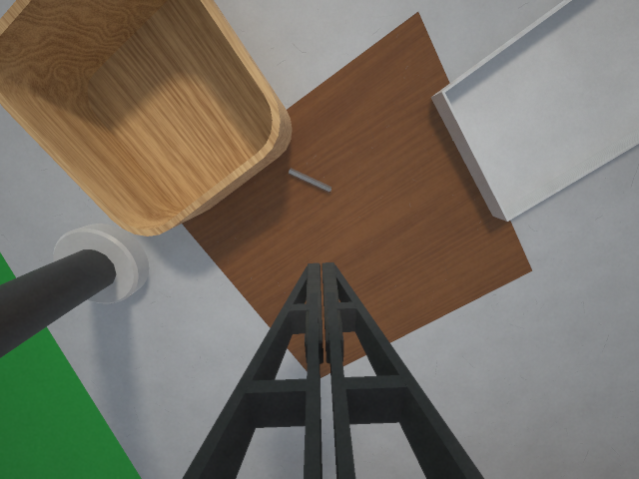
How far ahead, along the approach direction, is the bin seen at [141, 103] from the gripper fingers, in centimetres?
About 19.0 centimetres, forward only.
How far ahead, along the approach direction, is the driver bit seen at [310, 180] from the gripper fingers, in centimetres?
About 17.0 centimetres, forward only.
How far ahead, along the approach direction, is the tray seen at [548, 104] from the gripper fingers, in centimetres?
About 18.1 centimetres, forward only.
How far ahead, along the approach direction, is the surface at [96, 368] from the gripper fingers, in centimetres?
About 13.8 centimetres, forward only.
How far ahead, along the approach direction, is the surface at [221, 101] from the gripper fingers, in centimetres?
About 18.8 centimetres, forward only.
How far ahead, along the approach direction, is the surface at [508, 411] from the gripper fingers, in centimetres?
About 11.1 centimetres, forward only.
